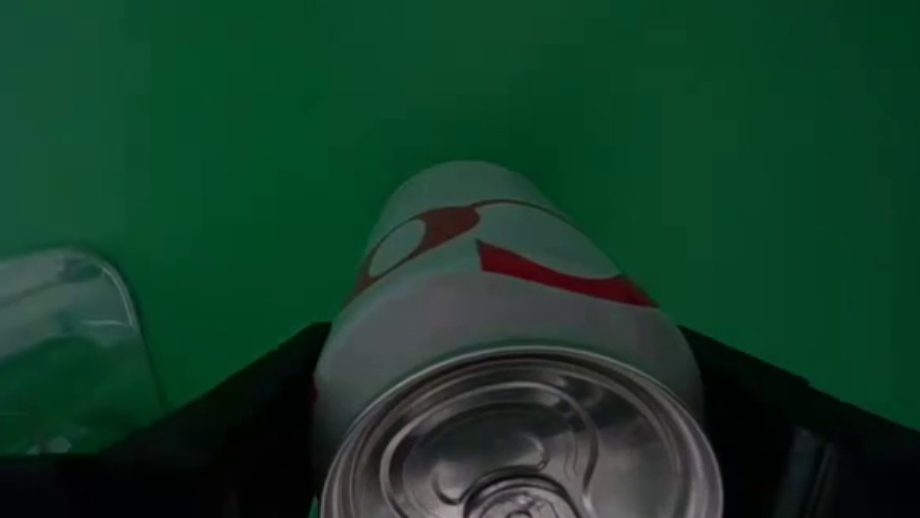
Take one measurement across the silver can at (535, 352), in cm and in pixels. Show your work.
Physical size ≈ 5.7 cm
Opposite edges: (323, 352), (689, 352)
Size in pixels = 689 − 323 = 366 px
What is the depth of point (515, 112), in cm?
20.7
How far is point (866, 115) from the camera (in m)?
0.195
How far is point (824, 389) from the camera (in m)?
0.222
